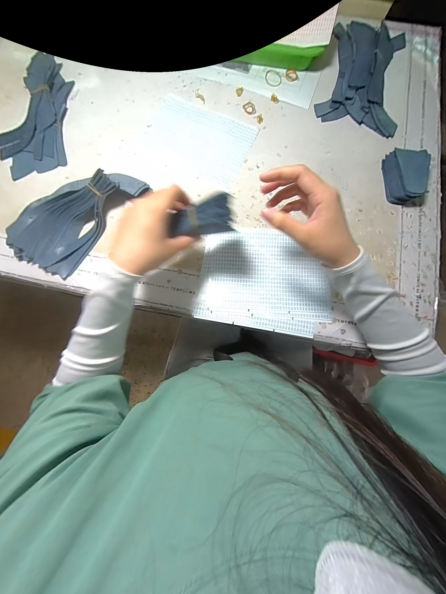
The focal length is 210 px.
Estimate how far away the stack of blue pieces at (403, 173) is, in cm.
38.1
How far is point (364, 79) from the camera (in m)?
0.405
